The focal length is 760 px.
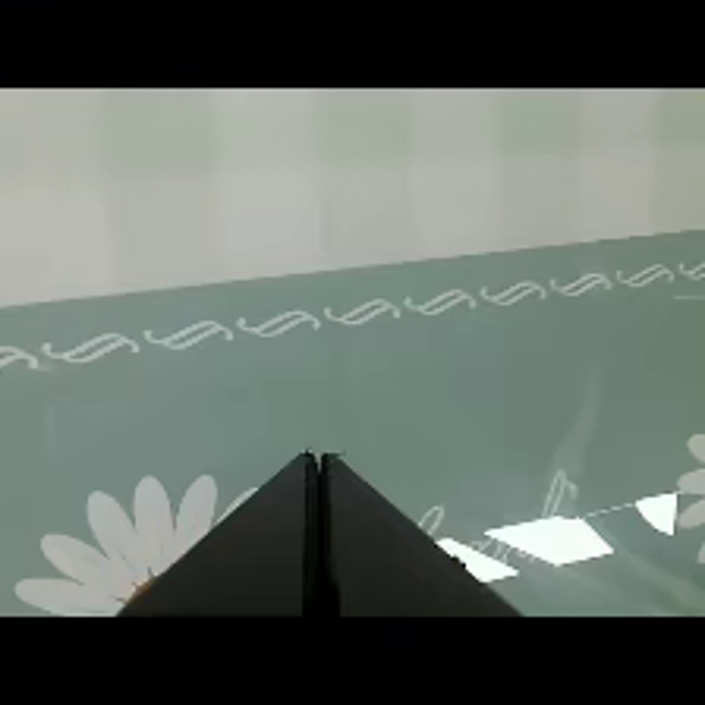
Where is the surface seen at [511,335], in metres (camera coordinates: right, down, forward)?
(0.079, -0.013, 0.327)

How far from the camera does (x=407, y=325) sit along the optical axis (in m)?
0.31

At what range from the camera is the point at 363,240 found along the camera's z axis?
29.6cm

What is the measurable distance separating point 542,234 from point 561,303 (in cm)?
3.2

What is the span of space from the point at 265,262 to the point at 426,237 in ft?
0.22

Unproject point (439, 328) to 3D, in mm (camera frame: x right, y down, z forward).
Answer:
(46, -15, 314)

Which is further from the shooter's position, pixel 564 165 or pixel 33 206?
pixel 564 165

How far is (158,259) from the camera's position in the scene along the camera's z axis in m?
0.27

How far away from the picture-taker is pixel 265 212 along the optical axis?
0.922ft

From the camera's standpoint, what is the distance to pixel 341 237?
0.29 meters

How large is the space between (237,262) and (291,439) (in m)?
0.07

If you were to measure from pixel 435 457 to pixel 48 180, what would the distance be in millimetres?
188

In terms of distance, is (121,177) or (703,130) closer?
(121,177)

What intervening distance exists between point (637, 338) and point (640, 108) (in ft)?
0.33

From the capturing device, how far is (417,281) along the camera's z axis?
1.007ft

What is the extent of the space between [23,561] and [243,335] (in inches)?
4.54

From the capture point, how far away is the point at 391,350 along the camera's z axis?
1.013 feet

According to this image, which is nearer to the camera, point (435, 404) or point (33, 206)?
point (33, 206)

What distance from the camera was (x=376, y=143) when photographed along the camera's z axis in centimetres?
29.1

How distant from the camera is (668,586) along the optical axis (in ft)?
1.27

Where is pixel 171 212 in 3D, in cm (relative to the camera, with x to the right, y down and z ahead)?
(-5.6, -5.4, 27.0)
